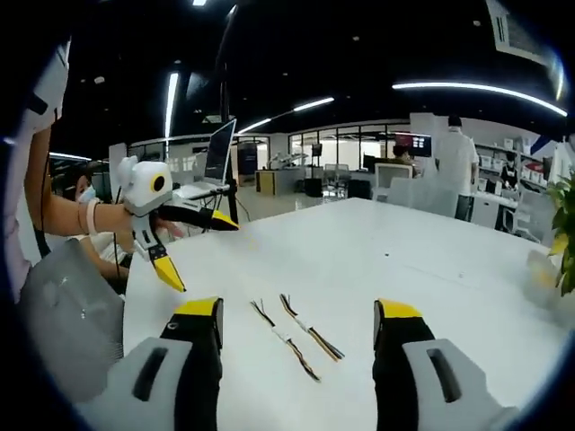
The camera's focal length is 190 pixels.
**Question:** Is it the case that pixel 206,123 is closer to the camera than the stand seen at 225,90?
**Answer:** no

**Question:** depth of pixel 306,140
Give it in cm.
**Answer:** 556.2 centimetres, roughly.

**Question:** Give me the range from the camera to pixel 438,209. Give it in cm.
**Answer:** Somewhere near 81.4 centimetres.

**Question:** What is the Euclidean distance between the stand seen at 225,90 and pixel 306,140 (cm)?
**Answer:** Looks like 528.4 centimetres.

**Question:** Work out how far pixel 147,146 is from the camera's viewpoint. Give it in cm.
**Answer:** The camera is 425.9 centimetres from pixel 147,146.

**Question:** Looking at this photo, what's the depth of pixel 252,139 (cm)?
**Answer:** The camera is 528.2 centimetres from pixel 252,139.

